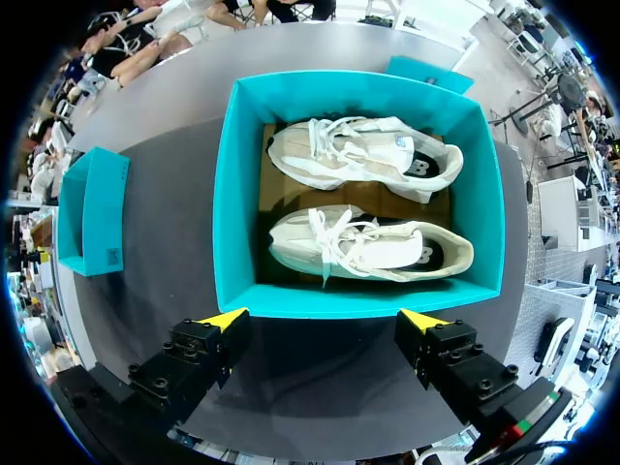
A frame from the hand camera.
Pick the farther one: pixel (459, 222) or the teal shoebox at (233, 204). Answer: pixel (459, 222)
